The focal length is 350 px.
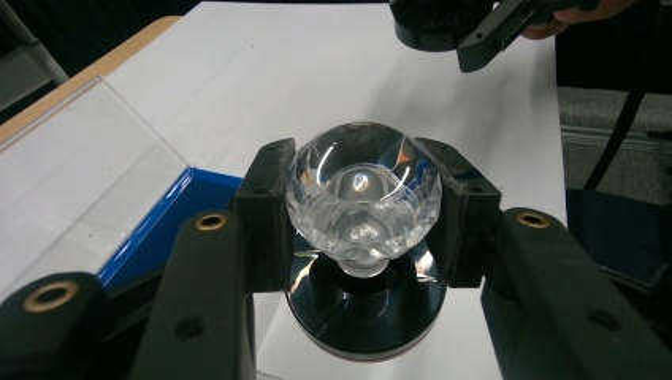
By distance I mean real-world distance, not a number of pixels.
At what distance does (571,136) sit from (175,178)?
1260 mm

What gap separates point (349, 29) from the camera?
422 millimetres

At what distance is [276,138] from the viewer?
300 mm

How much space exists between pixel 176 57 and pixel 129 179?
0.215m

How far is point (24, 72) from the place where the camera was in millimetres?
1367

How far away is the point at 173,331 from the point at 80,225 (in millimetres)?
272

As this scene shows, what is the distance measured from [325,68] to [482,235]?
0.322 meters

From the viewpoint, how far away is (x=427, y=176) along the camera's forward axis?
89 mm

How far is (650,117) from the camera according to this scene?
3.646 ft

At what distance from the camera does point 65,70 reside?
4.915 feet

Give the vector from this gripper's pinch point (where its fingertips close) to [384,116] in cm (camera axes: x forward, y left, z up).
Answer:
(19.3, -3.7, 6.0)

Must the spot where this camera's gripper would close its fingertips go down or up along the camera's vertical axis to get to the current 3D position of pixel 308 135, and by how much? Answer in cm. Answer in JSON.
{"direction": "up", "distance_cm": 4.3}

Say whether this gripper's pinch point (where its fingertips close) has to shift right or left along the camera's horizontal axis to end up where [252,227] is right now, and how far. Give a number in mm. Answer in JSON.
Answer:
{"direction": "left", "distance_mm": 24}

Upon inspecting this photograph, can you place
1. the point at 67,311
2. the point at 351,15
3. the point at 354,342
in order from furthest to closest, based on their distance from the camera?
the point at 351,15, the point at 354,342, the point at 67,311

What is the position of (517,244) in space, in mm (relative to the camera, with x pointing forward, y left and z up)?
(69, -36, -11)

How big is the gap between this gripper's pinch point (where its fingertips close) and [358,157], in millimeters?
13

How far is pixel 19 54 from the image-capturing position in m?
1.343

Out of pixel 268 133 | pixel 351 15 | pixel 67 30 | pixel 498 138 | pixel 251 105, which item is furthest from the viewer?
pixel 67 30

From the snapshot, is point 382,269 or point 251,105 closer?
point 382,269

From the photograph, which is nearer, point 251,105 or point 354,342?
point 354,342

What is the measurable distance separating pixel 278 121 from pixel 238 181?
9.0 cm

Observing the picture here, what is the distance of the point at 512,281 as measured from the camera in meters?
0.069

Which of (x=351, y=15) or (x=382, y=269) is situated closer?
(x=382, y=269)

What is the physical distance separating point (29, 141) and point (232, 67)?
0.782 ft

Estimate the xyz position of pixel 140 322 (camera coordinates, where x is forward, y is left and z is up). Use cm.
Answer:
(6.5, 3.7, -2.5)

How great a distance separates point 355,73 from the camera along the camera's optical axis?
1.160 feet

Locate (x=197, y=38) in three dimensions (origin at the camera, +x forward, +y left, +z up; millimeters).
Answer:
(459, 187, 204)
